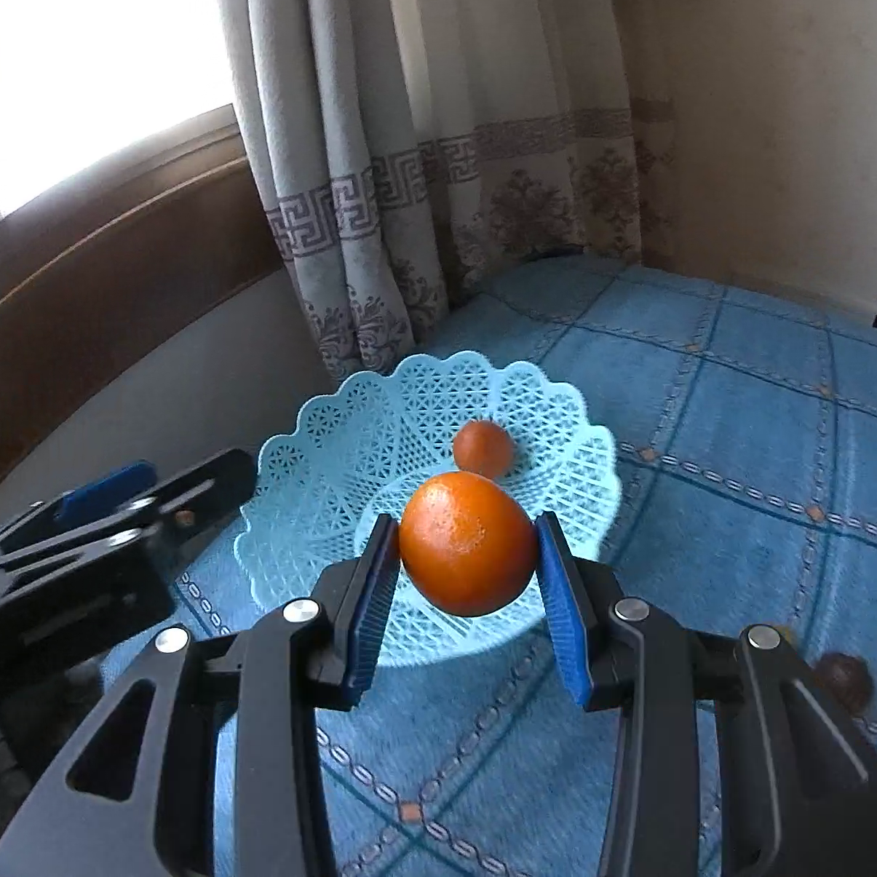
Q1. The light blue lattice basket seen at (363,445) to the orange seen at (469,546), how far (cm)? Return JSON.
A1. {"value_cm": 22.5}

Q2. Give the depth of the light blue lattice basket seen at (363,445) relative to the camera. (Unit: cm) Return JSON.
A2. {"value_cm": 31.6}

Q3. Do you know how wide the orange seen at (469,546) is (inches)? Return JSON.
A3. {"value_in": 1.5}

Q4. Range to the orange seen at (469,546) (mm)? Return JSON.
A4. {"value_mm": 104}

